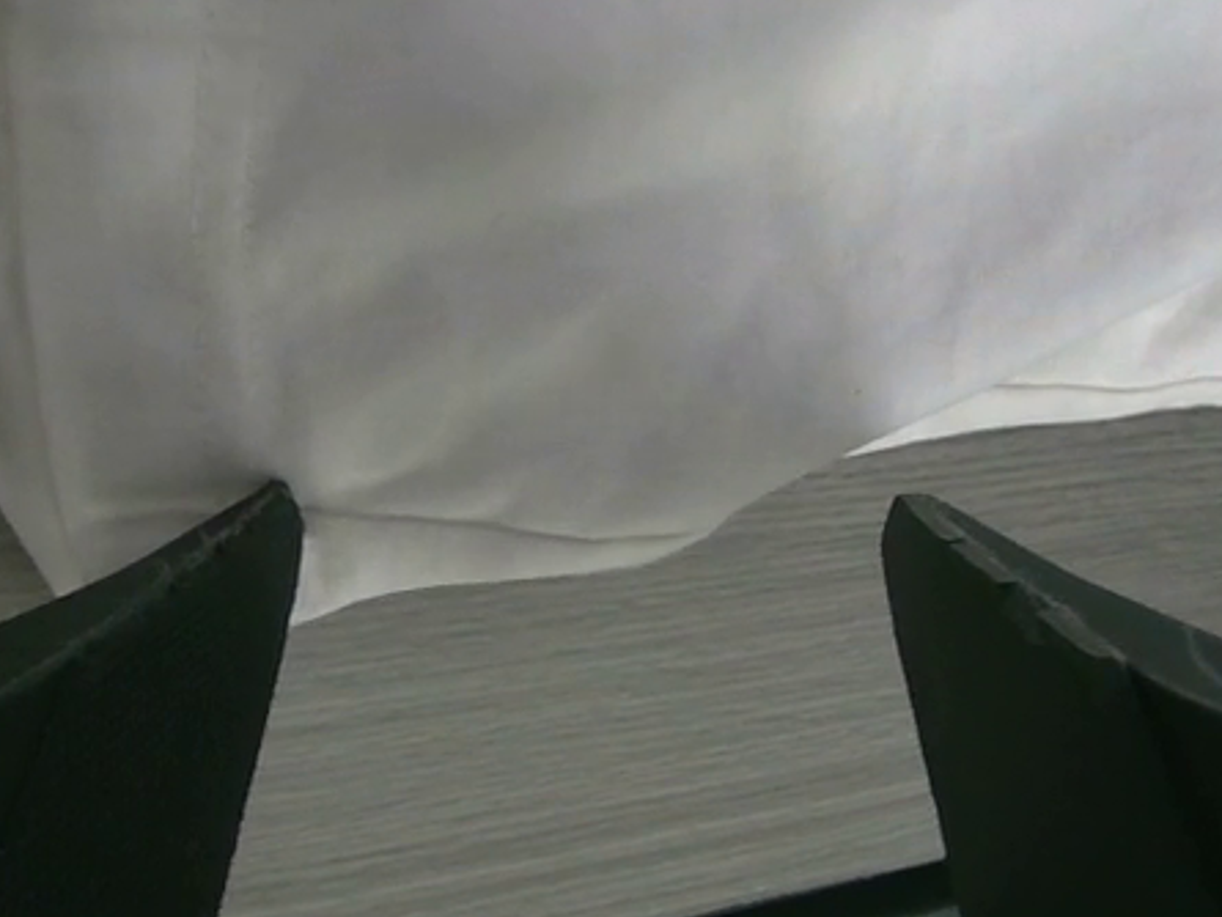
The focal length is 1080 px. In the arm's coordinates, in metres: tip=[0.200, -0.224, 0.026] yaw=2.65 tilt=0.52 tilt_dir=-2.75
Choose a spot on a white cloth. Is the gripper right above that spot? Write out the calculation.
White cloth: pixel (506, 135)
Spot straight below the gripper: (558, 453)
Error right in the picture ~ -0.006 m
Error up in the picture ~ 0.050 m
Picture right, in the arm's axes = (cos(yaw), sin(yaw)) = (cos(2.65), sin(2.65)) = (-0.882, 0.472)
Picture up, in the arm's axes = (-sin(yaw), cos(yaw)) = (-0.472, -0.882)
Move = error right * picture right + error up * picture up = -0.006 * (-0.882, 0.472) + 0.050 * (-0.472, -0.882) = (-0.018, -0.047) m
Goal = tip + move = (0.200, -0.224) + (-0.018, -0.047) = (0.182, -0.271) m
Distance to move = sqrt((-0.018)**2 + (-0.047)**2) = 0.050 m
Lined up (within 0.02 m)? 0.050 >= 0.02, so no
